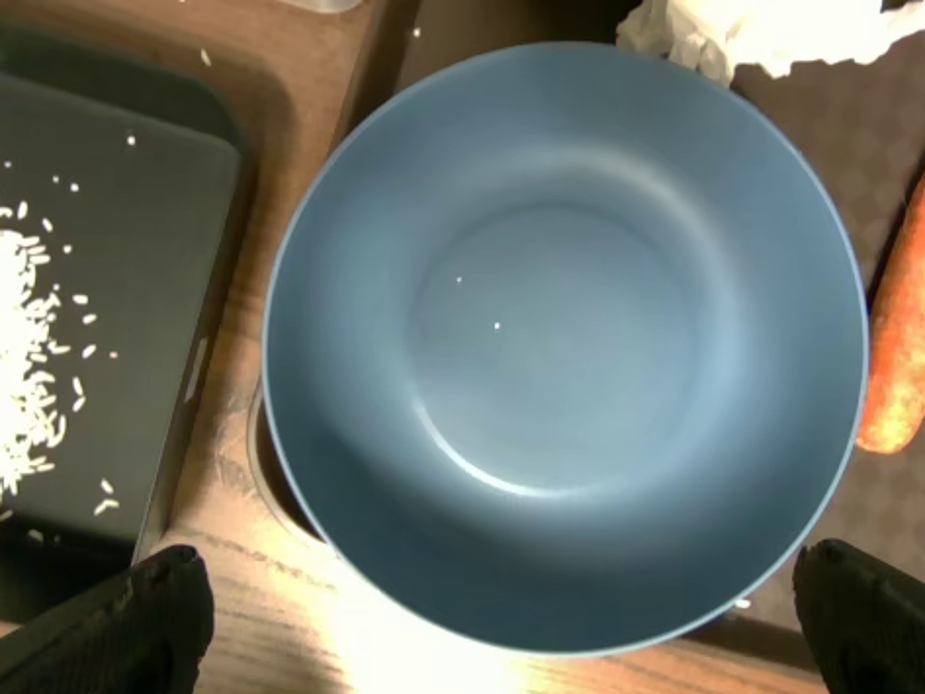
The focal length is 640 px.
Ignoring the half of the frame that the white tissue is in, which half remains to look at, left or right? Left.
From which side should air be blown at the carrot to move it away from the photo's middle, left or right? Left.
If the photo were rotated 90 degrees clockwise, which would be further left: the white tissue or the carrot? The carrot.
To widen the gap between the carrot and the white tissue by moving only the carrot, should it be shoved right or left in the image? Right.
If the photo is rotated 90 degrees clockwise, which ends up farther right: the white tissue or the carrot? The white tissue.
